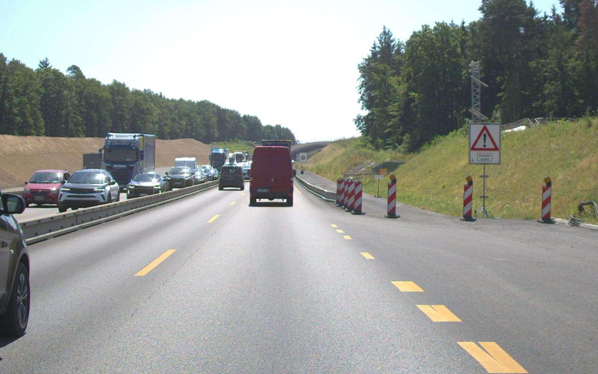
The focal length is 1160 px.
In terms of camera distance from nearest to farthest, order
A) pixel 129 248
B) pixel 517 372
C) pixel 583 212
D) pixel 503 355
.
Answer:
pixel 517 372
pixel 503 355
pixel 129 248
pixel 583 212

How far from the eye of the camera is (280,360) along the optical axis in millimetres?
9459

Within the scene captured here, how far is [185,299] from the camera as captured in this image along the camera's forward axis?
1414 centimetres

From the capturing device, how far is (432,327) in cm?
1150

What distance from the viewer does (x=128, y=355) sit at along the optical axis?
974 centimetres

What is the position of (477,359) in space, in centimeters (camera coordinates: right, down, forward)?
(148, 142, 967)

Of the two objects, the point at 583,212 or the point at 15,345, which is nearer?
the point at 15,345

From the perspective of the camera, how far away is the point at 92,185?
41661 mm

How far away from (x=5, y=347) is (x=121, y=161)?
68.0m

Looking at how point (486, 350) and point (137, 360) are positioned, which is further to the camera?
point (486, 350)

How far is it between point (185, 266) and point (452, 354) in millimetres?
9180

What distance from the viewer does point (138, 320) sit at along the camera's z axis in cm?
1196

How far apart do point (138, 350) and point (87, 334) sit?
104cm

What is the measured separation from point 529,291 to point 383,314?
3.16 metres

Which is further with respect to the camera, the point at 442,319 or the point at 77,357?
the point at 442,319

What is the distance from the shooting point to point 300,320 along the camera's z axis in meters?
11.9

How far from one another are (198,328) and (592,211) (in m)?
28.4

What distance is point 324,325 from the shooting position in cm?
1164

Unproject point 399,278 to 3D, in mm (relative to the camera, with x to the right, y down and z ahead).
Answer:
(1467, 1324, 17044)

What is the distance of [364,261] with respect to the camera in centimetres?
1995

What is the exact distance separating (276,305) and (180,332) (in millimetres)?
2436

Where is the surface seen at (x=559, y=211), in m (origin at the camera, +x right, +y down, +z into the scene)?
(8.40, 0.80, 37.58)

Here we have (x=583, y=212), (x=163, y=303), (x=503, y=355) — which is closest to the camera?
(x=503, y=355)
